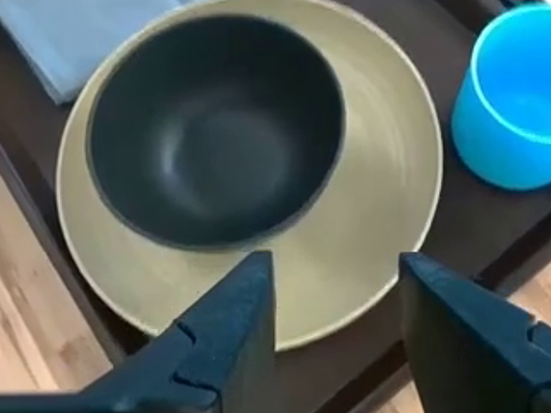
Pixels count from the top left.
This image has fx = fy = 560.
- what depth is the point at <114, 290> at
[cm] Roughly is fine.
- 35 cm or so.
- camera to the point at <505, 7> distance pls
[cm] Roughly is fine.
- Roughly 39 cm from the viewpoint.
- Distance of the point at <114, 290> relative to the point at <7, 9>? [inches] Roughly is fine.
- Looks like 10 in.
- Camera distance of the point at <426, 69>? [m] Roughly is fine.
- Close to 0.40 m.
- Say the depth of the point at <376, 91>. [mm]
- Looks like 380 mm.
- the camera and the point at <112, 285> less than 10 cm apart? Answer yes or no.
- No.
